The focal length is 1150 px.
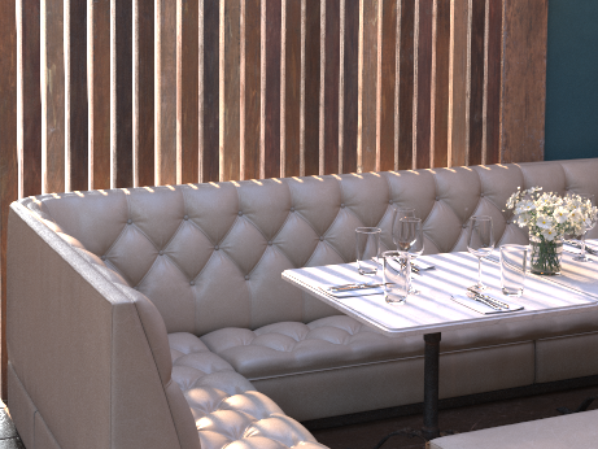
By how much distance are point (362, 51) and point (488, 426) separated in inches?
67.5

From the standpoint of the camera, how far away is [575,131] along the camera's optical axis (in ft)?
19.0

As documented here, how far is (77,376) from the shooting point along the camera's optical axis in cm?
340

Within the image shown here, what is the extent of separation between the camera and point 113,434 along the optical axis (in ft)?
10.2

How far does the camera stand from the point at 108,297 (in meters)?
3.10

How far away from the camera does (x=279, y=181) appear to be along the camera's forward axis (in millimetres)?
4953

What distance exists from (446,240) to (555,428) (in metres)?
1.78

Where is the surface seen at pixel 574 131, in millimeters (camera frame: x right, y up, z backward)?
(1382, 467, -5784)

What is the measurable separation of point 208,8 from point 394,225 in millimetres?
1410

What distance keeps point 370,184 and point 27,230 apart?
5.43 ft

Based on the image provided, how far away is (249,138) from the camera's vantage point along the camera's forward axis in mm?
5008

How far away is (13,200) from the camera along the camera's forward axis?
4628mm

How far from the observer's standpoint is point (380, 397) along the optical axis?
4571 mm

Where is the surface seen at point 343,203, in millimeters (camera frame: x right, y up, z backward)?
(192, 96, -5042)

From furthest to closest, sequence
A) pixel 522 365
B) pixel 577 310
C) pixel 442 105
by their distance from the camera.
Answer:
pixel 442 105
pixel 522 365
pixel 577 310

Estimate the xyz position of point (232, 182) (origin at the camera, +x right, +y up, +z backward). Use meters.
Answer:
(-0.28, 0.18, -4.89)

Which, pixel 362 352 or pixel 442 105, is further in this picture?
pixel 442 105

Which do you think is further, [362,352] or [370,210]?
[370,210]

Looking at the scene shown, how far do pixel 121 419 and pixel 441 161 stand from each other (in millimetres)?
2713

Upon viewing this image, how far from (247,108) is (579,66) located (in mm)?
1817

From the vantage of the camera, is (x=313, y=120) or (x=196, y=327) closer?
(x=196, y=327)

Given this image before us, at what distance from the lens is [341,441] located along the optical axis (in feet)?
14.5

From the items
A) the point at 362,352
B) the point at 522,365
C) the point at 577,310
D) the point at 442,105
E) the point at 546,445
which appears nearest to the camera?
the point at 546,445
